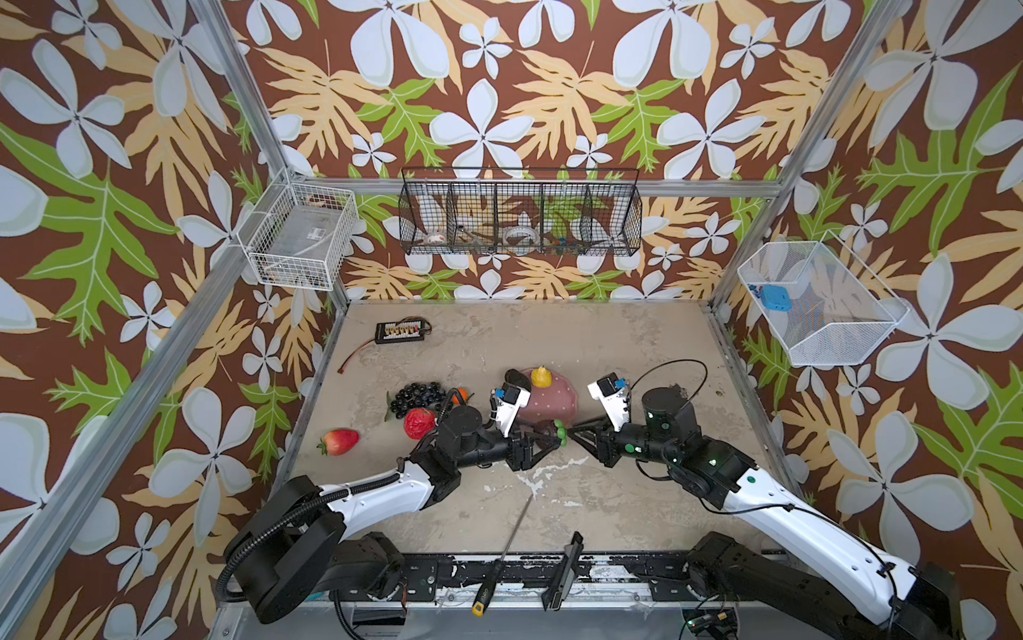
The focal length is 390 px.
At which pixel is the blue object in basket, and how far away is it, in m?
(776, 298), 0.875 m
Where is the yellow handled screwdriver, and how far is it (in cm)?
(486, 592), 72.3 cm
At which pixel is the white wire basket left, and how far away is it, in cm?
(298, 235), 86.3 cm
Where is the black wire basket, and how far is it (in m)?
(451, 212), 0.984 m
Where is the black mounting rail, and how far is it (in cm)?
(596, 577), 76.5 cm
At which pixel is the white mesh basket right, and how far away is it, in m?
(820, 304), 0.841 m
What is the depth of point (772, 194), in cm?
95.5
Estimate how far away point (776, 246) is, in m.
1.00
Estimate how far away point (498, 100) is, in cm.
81.0
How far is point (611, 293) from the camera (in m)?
1.25
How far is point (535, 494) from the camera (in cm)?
86.2
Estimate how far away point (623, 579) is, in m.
0.77
